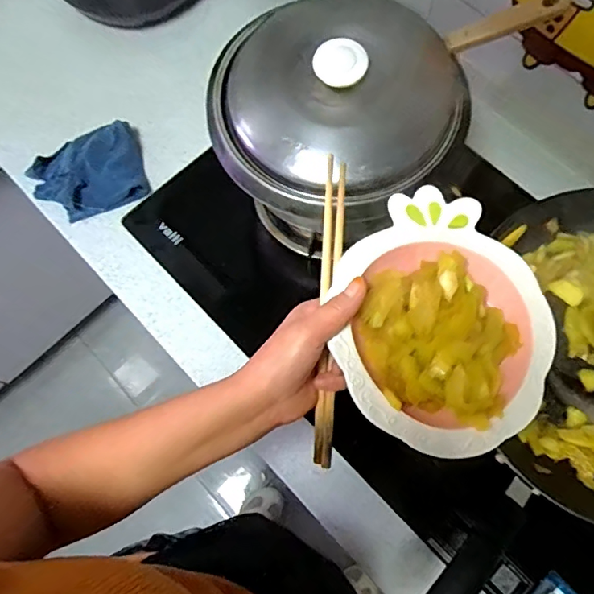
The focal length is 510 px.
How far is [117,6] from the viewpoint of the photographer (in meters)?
0.808

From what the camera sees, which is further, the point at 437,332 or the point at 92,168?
the point at 92,168

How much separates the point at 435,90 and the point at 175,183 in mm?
383

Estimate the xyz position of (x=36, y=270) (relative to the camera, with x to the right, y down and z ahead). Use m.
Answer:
(-0.568, -0.059, 1.117)

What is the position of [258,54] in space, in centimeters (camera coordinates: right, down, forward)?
(-4.2, -26.4, 55.8)

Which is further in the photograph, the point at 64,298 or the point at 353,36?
the point at 64,298

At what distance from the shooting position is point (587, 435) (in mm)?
543

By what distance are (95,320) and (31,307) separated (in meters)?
0.336

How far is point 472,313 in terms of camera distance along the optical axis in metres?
0.391

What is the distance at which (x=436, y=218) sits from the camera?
424 mm

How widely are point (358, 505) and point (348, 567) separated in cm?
71.9

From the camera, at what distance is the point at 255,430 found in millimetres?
373

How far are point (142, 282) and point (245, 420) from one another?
382 mm

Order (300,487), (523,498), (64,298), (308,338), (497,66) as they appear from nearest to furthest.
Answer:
(308,338), (523,498), (300,487), (497,66), (64,298)

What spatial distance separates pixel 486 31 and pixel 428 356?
0.372m

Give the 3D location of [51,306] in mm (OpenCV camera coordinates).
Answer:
(-588, 22, 1229)

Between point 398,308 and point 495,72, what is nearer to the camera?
point 398,308

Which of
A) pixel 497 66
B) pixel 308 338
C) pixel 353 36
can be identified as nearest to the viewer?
pixel 308 338

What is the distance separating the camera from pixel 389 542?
23.40 inches

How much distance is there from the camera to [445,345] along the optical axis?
1.237 feet

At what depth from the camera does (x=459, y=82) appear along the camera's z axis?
540 mm

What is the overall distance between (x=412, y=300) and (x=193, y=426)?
0.613 ft

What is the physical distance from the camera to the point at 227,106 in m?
0.550
